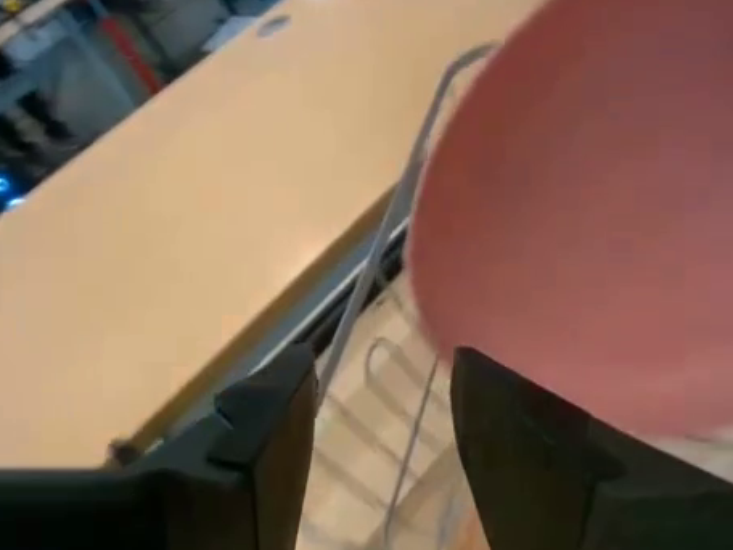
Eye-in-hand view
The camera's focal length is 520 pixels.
Need to know the nearer one: point (528, 142) or point (682, 259).
Answer: The nearer one is point (528, 142).
Need to know the nearer one: the pink plate near (647, 192) or point (0, 246).
Answer: The nearer one is the pink plate near (647, 192).
Need to know the nearer one: point (320, 266) or point (658, 26).
Answer: The nearer one is point (658, 26).
Need to know the nearer one: point (90, 113) or point (171, 303).
Answer: The nearer one is point (171, 303).
Distance from the pink plate near (647, 192) to point (90, 113)? A rough figure will do.
Answer: approx 3306 mm
